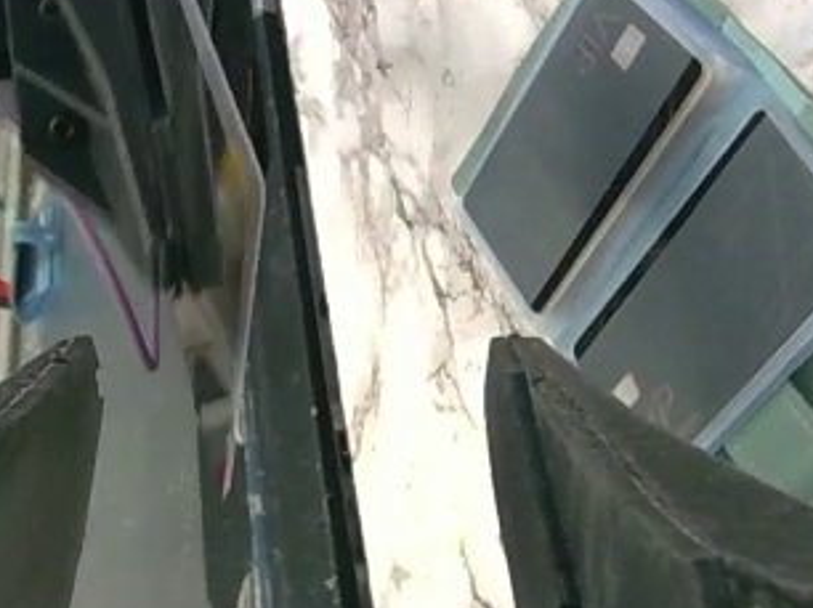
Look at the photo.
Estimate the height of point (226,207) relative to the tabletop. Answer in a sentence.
Measured up from the tabletop, point (226,207) is at 0.129 m.
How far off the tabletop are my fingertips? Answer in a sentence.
To bring its tips level with the tabletop, the hand must descend 0.136 m.
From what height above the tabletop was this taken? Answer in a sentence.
The camera is 0.198 m above the tabletop.
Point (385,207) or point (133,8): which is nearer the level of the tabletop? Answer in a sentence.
The one that's lower is point (385,207).
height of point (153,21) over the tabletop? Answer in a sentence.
Point (153,21) is 0.145 m above the tabletop.
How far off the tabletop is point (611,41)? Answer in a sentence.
Point (611,41) is 0.017 m above the tabletop.
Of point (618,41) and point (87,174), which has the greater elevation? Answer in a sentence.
Of point (618,41) and point (87,174), point (87,174) is higher.
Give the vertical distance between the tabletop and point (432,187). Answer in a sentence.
Relative to the tabletop, the height of point (432,187) is 0.000 m.
